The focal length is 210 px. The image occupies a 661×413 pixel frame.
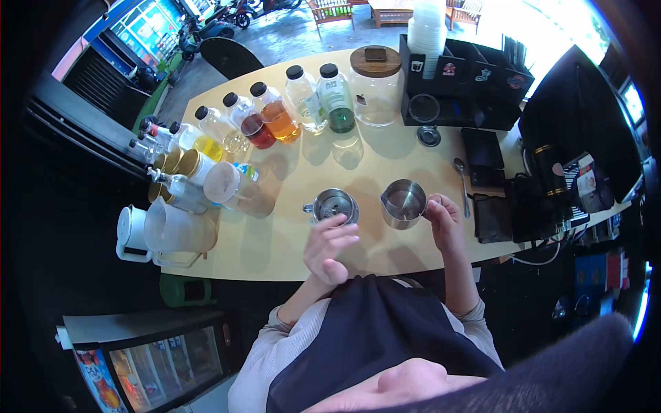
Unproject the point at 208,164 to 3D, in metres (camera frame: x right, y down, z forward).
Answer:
(-0.368, -0.141, 0.525)

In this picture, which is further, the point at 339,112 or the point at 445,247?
the point at 339,112

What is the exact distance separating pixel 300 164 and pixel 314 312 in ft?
1.424

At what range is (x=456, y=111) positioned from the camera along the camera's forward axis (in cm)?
54.0

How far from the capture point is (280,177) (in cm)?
60.9

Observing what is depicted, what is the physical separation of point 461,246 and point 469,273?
7.6 cm

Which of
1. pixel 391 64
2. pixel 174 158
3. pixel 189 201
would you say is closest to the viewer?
pixel 391 64

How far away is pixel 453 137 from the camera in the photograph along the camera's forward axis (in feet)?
1.758

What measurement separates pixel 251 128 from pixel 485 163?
0.703 m

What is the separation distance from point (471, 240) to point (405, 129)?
39.4 centimetres

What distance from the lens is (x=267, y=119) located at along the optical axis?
0.544 meters

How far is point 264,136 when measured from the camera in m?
0.610

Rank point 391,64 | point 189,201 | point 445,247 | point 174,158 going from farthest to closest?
point 189,201
point 174,158
point 391,64
point 445,247

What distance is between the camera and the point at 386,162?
0.567 metres

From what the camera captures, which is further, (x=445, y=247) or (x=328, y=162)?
(x=328, y=162)

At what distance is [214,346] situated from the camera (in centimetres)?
117.9

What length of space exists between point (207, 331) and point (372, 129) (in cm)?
167.0

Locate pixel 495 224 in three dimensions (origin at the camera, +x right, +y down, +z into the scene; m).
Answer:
(0.451, 0.032, 0.466)

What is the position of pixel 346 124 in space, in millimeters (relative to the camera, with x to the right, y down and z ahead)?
(35, -257, 578)

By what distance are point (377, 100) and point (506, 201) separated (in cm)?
50.9

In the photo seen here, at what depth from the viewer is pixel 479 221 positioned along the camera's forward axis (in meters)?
0.481

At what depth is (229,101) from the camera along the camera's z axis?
43.0 cm
